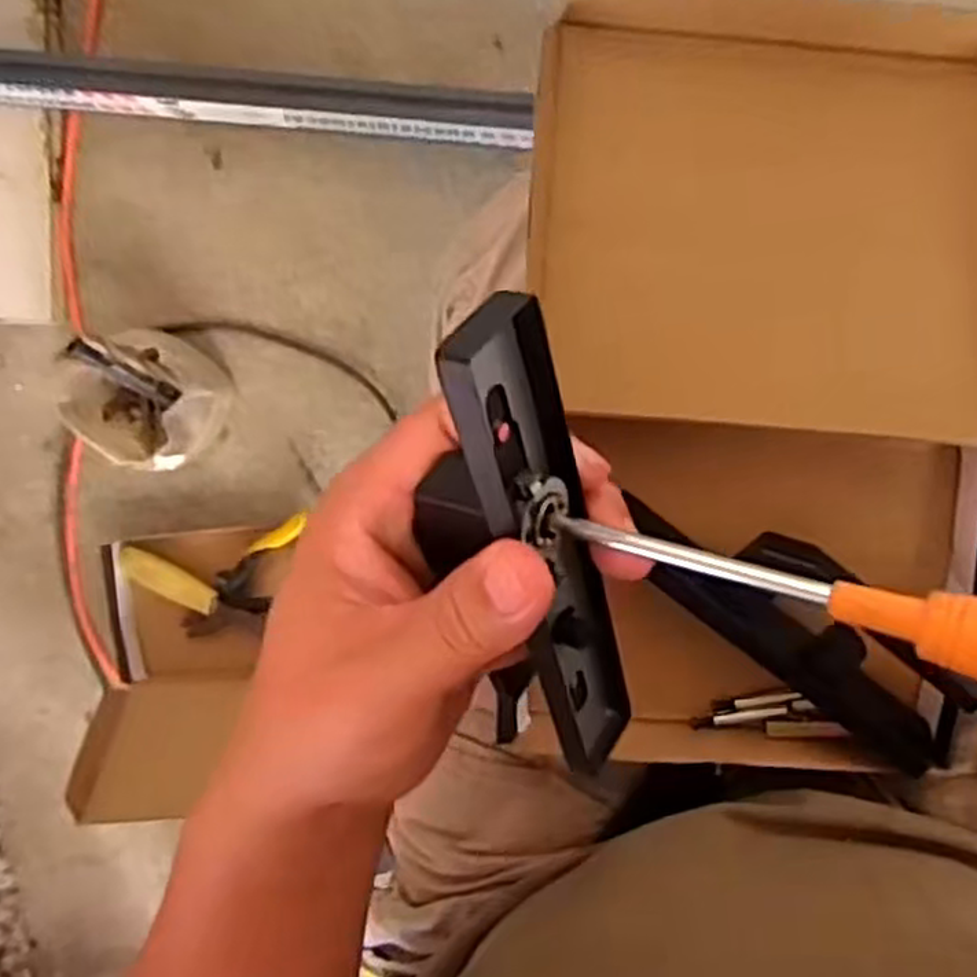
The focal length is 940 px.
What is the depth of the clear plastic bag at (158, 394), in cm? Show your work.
Edges: (60, 402), (234, 401)
True size: about 16.4 cm
Apparent size = sqrt((234 - 60)^2 + (402 - 401)^2) = 174 px
Distance from the camera = focal length * true size / apparent size = 940 * 16.4 / 174 = 88.6 cm
